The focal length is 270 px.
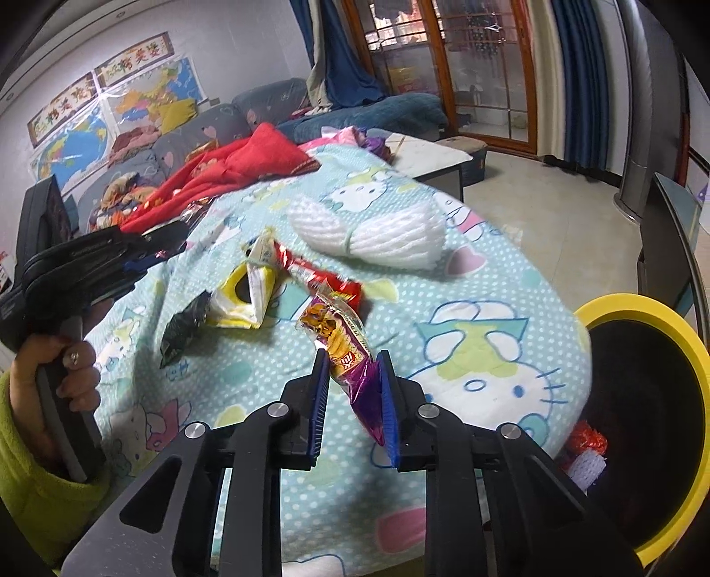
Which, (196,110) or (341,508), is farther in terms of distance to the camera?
(196,110)

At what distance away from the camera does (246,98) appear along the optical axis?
212.2 centimetres

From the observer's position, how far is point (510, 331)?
0.141 meters

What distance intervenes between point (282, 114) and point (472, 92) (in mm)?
1865

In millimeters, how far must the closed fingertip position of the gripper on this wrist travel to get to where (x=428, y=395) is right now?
42

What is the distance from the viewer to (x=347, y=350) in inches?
4.87

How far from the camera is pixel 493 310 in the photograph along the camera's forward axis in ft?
0.508

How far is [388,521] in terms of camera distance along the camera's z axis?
3.55 inches

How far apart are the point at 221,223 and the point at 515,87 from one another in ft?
7.484

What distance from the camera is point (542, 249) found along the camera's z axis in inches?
36.44

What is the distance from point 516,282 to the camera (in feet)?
0.548

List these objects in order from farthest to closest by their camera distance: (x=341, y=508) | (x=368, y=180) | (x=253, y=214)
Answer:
(x=253, y=214)
(x=368, y=180)
(x=341, y=508)

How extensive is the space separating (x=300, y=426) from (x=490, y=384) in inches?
3.88

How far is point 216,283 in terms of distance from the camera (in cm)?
26.5

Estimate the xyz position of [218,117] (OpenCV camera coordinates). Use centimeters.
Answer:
(-129.7, -168.0, 199.5)

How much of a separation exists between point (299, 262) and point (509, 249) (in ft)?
0.563

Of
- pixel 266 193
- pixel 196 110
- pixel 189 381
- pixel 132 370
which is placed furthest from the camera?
pixel 196 110

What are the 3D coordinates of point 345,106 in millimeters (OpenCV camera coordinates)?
(-67, -1568, 1927)

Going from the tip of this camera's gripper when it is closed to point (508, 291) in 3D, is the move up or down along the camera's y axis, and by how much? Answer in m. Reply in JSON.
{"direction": "up", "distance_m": 0.037}

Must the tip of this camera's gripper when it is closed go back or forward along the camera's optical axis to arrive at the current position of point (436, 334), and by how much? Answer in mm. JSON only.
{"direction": "forward", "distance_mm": 24}

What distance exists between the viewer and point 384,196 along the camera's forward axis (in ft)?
0.973

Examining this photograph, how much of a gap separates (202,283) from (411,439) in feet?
0.919

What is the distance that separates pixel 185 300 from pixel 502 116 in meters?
2.432

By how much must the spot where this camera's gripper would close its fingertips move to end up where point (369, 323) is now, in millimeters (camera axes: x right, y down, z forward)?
(10, -16, 46)

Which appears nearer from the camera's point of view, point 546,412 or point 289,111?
point 546,412

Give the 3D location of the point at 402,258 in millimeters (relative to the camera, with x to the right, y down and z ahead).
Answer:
(33, -22, 182)

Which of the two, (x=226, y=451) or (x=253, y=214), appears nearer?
(x=226, y=451)
